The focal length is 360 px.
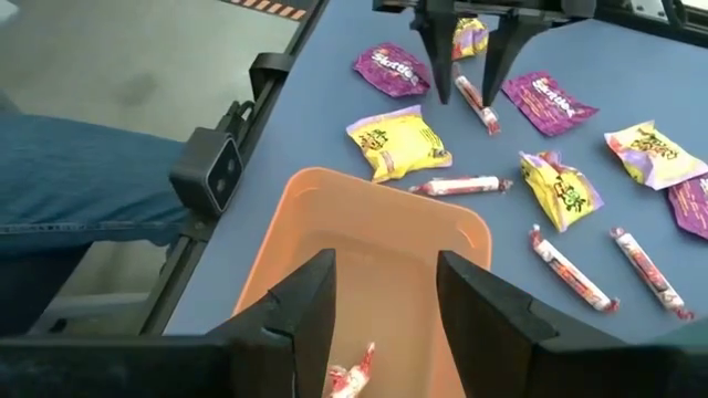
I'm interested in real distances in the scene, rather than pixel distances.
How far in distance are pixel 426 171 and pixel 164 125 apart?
124.8cm

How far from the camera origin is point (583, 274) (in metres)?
0.284

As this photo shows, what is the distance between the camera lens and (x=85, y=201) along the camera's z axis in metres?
0.459

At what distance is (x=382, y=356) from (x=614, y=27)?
0.541 meters

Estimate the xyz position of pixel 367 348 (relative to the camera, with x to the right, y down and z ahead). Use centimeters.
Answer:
(0.6, 9.5, 22.9)

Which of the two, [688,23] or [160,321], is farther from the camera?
[688,23]

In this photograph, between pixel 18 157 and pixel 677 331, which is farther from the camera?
pixel 18 157

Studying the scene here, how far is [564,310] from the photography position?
0.266 m

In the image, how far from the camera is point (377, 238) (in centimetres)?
25.9

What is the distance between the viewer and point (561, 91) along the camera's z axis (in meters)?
0.394

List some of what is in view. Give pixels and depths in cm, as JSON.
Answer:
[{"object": "pink-white stick", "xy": [477, 102], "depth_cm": 35.9}, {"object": "orange bin", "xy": [310, 239], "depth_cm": 26.4}, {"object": "magenta packet", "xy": [392, 67], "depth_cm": 37.2}]

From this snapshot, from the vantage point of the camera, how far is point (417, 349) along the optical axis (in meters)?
0.235

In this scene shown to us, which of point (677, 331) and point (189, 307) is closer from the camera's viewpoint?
point (189, 307)

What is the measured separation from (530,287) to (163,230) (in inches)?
17.97

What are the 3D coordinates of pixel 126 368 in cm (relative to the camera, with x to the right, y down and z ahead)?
(-2.3, 1.7, 3.5)

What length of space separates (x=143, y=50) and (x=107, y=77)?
19.8 cm

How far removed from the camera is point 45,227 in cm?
45.8

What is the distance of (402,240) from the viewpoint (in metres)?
0.255
